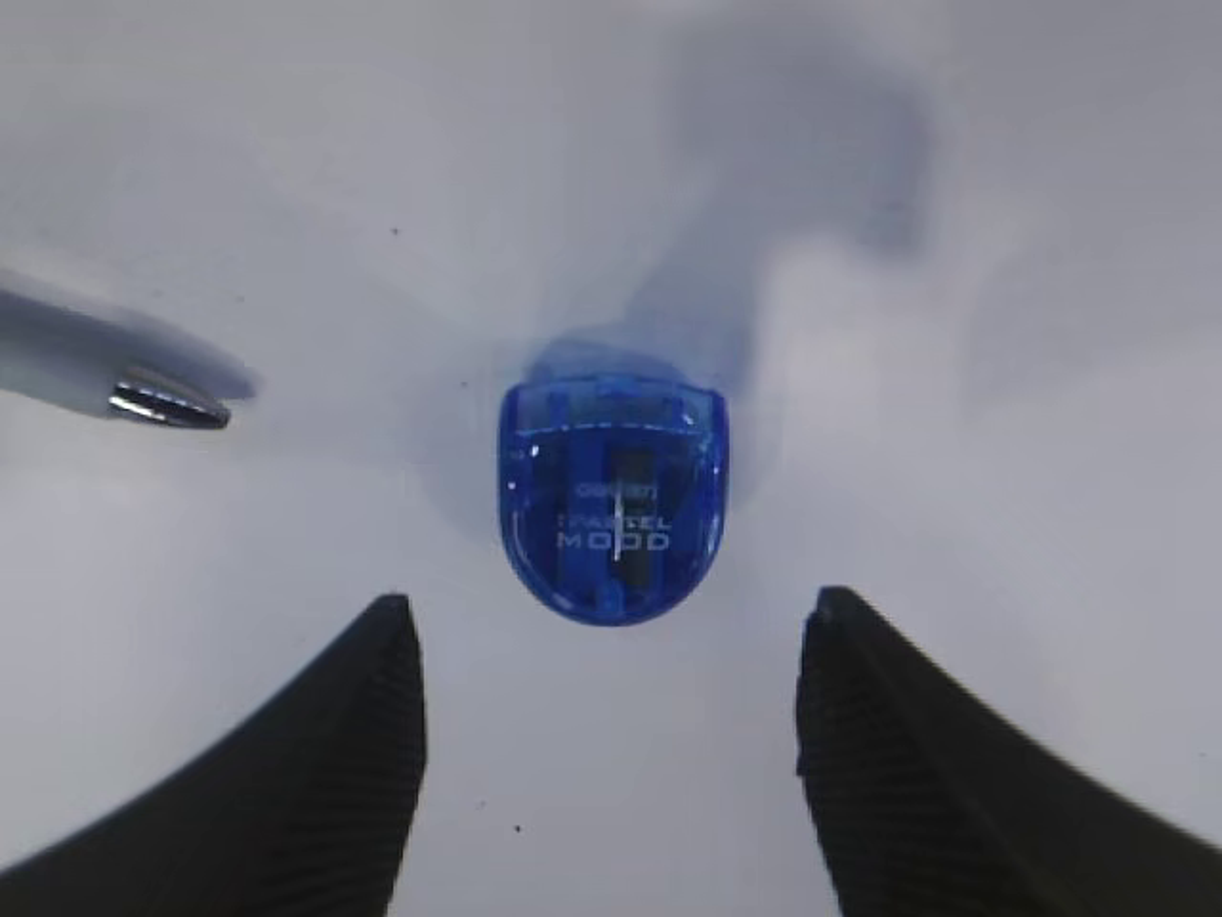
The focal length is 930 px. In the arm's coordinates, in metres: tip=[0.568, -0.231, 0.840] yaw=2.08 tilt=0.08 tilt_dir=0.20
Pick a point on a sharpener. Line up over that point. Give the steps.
Sharpener: at (617, 501)
Where the gripper would land: (607, 507)
Gap right in the image: about 0.002 m
Gap up in the image: about 0.001 m
Image right, in the arm's axes = (cos(yaw), sin(yaw)) = (cos(2.08), sin(2.08)) = (-0.487, 0.873)
Image up, in the arm's axes = (-sin(yaw), cos(yaw)) = (-0.873, -0.487)
Move = gap right * image right + gap up * image up = 0.002 * (-0.487, 0.873) + 0.001 * (-0.873, -0.487) = (-0.002, 0.001) m
Goal = tip + move = (0.568, -0.231) + (-0.002, 0.001) = (0.566, -0.230) m
Distance to move = sqrt((-0.002)^2 + 0.001^2) = 0.002 m
Already lined up (within 0.02 m)? 0.002 < 0.02, so yes
